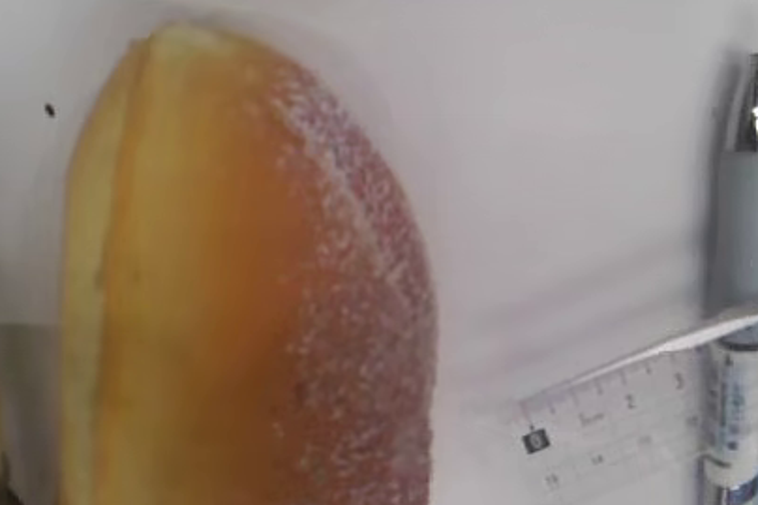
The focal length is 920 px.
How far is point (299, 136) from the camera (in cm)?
12.6
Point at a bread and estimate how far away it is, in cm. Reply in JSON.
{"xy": [250, 306], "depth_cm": 12.1}
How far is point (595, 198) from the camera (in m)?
0.177
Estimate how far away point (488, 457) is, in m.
0.202
